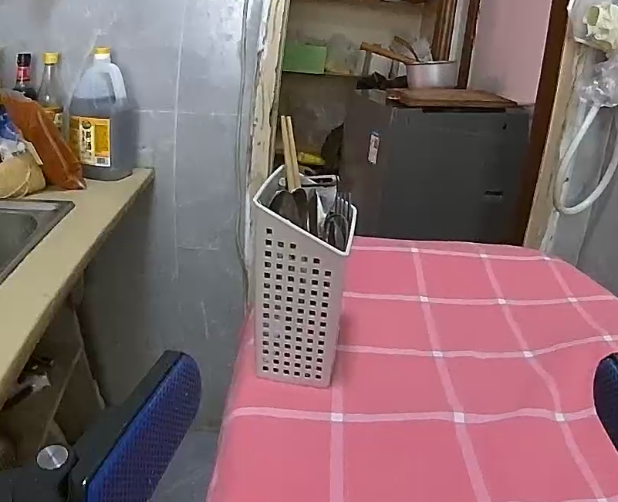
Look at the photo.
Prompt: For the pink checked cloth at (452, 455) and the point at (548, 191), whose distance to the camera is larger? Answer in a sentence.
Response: The point at (548, 191) is deeper.

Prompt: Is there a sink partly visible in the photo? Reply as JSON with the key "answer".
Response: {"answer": "yes"}

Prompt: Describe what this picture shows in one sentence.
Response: A kitchen scene shows a perforated utensil holder standing on a table covered with a pink checked cloth, with a counter of bottles to the left and blue gripper fingers at the edges.

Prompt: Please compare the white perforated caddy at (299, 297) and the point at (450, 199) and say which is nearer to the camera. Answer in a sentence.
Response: That's the white perforated caddy at (299, 297).

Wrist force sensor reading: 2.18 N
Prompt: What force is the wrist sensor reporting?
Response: The wrist sensor is reporting 2.18 N.

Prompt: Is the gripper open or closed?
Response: The gripper is open.

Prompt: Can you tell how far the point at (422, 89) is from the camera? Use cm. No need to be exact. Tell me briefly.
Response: Looks like 157 centimetres.

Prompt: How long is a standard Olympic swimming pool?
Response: A standard Olympic swimming pool is 50 metres long.

